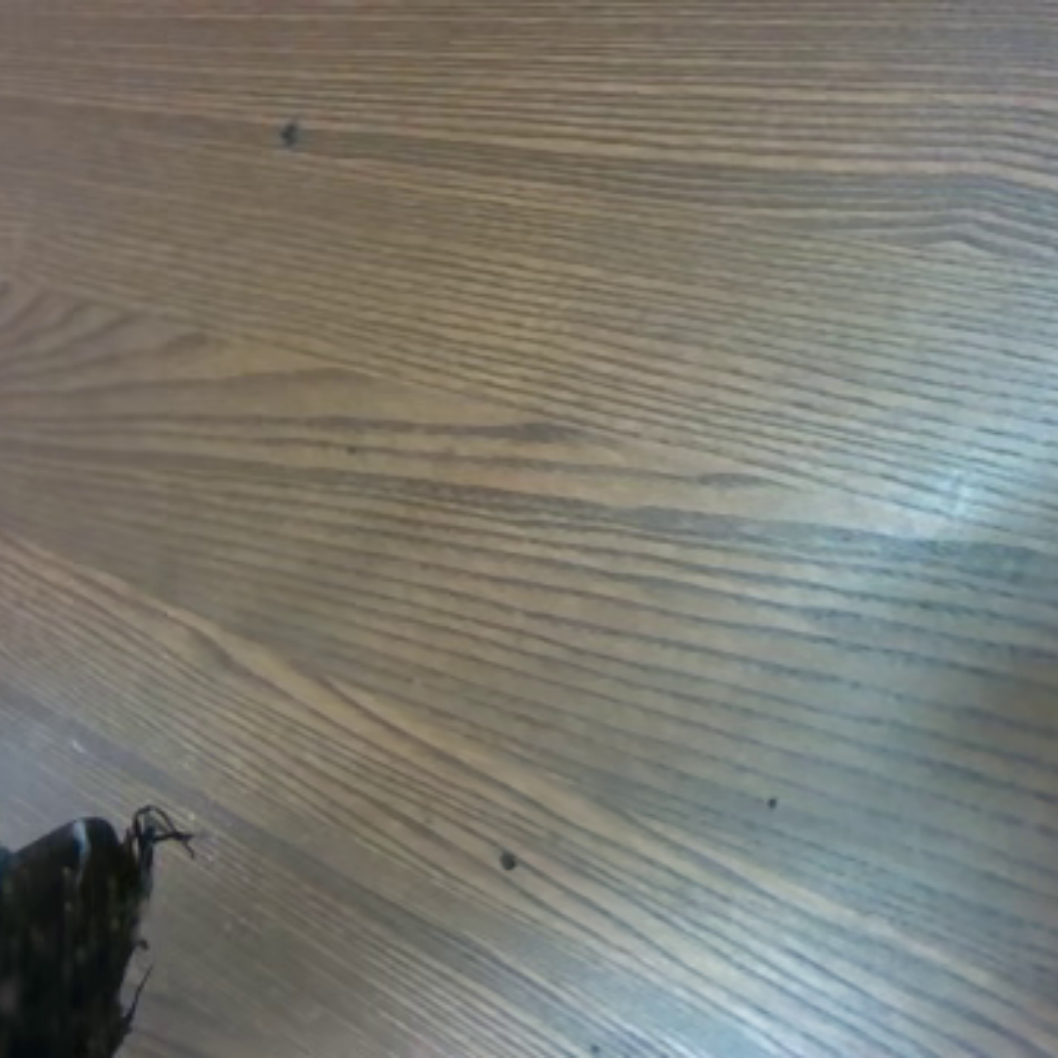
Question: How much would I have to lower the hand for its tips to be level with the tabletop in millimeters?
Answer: 206 millimeters

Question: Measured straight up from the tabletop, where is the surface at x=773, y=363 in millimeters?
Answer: 0 millimeters

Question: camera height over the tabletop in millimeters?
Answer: 292 millimeters

